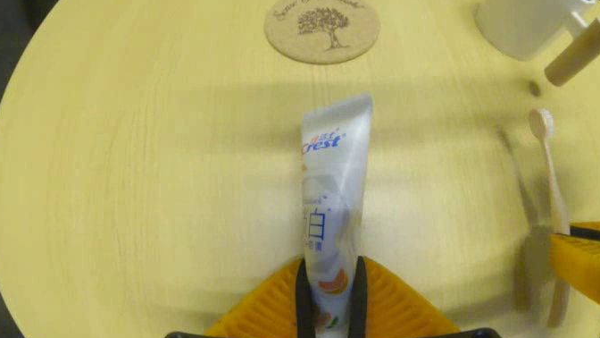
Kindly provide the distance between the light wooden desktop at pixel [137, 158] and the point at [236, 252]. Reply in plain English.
Estimated: 10.9 cm.
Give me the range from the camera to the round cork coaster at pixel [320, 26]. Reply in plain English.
It's roughly 20.9 cm from the lens.
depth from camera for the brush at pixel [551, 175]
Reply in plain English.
It's 14.0 cm away.
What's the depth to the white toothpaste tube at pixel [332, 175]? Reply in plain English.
Looks like 11.6 cm.
